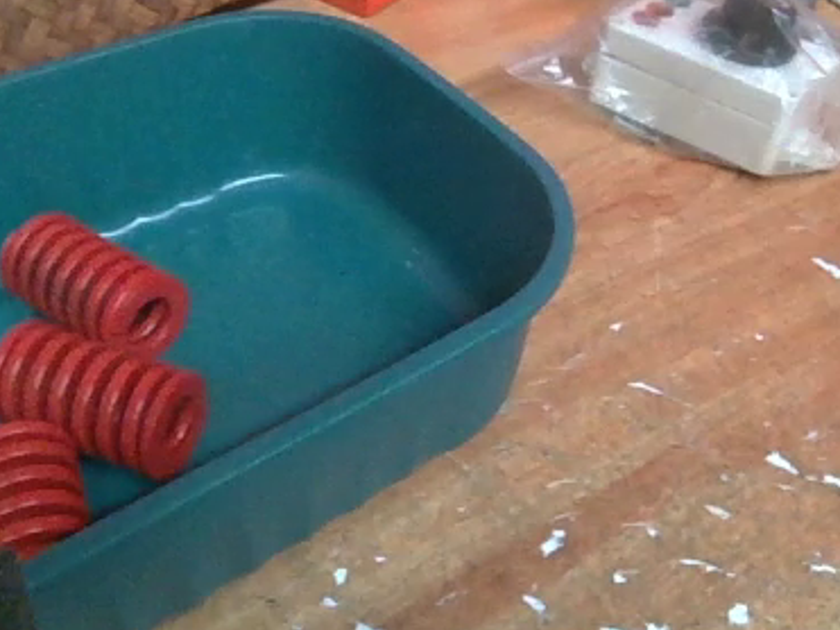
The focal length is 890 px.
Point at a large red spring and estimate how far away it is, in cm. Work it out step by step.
Pixel: (73, 275)
Opposite edges: (10, 238), (176, 335)
Apparent size = sqrt((176 - 10)**2 + (335 - 238)**2) = 192 px
Physical size ~ 5.8 cm
Distance = focal length * physical size / apparent size = 890 * 5.8 / 192 = 26.9 cm
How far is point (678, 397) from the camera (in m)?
0.270
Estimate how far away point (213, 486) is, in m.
0.168
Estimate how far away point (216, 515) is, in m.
0.181
